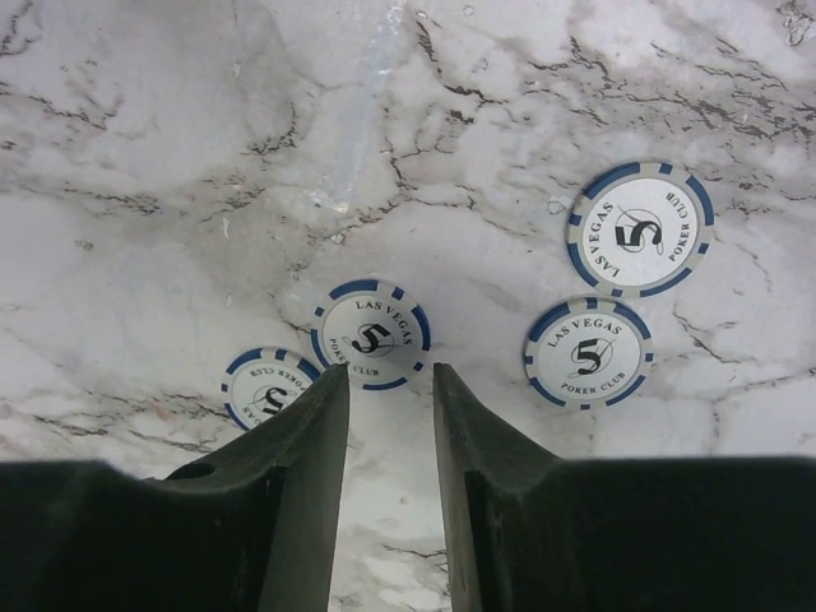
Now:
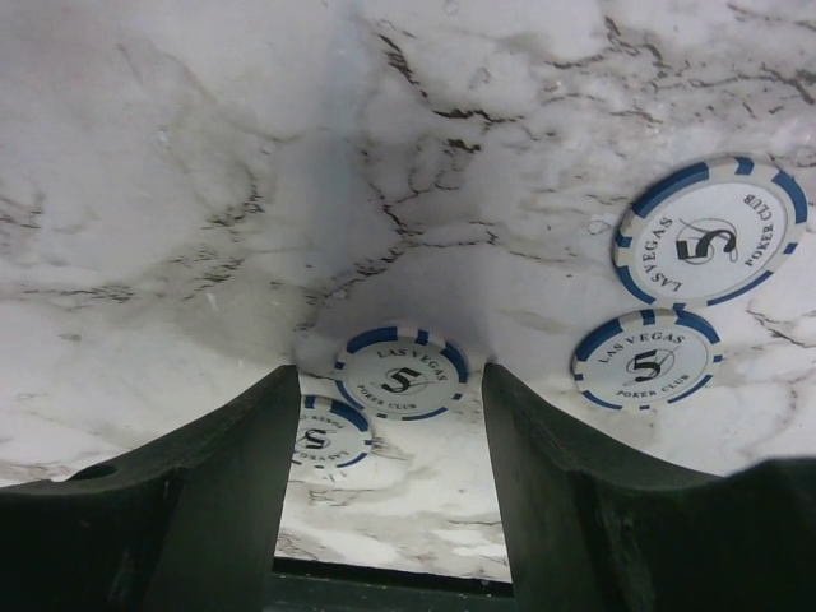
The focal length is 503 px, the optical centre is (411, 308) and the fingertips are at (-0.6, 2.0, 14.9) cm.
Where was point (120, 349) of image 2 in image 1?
[123, 267]
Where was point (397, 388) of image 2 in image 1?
[365, 347]
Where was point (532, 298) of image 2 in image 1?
[497, 270]
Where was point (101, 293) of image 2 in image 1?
[131, 203]
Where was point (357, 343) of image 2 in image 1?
[340, 291]
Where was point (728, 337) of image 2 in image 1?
[658, 338]
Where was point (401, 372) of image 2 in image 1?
[373, 329]
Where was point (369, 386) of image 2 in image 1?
[340, 341]
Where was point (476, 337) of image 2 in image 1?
[444, 303]
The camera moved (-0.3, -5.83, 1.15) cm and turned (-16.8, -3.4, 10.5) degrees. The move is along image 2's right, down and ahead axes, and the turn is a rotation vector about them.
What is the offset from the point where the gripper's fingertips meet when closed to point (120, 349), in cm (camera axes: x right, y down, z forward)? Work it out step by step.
In image 1: (123, 267)
Lens distortion: small
With the camera's turn undone = (123, 267) rotated by (16.8, 3.4, -10.5) degrees = (131, 169)
Disparity in y = 169 - 349 = -180 px
Pixels from centre = 169 - 308 = -139 px
Depth = (focal length * move down - pixels from centre * move ahead) / disparity = (503 * (-5.83) - (-139) * 1.15) / (-180) = (-2932.49 - (-159.85)) / (-180) = -2772.64 / (-180) = 15.4 cm
Right of the camera = (x - centre x) * depth / focal length = (120 - 411) * 15.4 / 503 = -8.9 cm
Down from the camera = (y - centre y) * depth / focal length = (349 - 308) * 15.4 / 503 = 1.3 cm
From the fingertips = (right, down, depth) - fingertips = (-8.9, 1.3, 15.4) - (-0.6, 2.0, 14.9) = (-8.3, -0.7, 0.5) cm
Between the fingers? no
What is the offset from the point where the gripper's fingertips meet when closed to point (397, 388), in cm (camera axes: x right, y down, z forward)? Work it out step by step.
In image 1: (365, 347)
Lens distortion: small
With the camera's turn undone = (365, 347) rotated by (16.8, 3.4, -10.5) degrees = (389, 204)
Disparity in y = 204 - 388 = -184 px
Pixels from centre = 204 - 308 = -104 px
Depth = (focal length * move down - pixels from centre * move ahead) / disparity = (503 * (-5.83) - (-104) * 1.15) / (-184) = (-2932.49 - (-119.6)) / (-184) = -2812.89 / (-184) = 15.3 cm
Right of the camera = (x - centre x) * depth / focal length = (397 - 411) * 15.3 / 503 = -0.4 cm
Down from the camera = (y - centre y) * depth / focal length = (388 - 308) * 15.3 / 503 = 2.4 cm
From the fingertips = (right, down, depth) - fingertips = (-0.4, 2.4, 15.3) - (-0.6, 2.0, 14.9) = (0.2, 0.4, 0.4) cm
Between the fingers? yes
